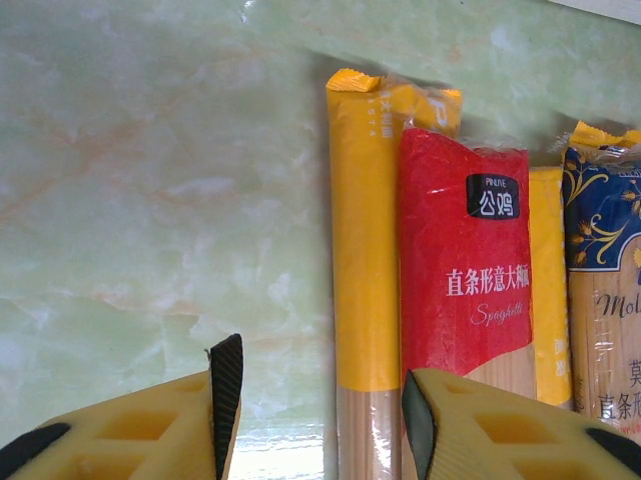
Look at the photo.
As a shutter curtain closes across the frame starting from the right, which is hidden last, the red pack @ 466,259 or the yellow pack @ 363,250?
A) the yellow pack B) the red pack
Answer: A)
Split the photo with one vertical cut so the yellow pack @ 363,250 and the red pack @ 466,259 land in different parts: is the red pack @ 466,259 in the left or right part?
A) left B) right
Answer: B)
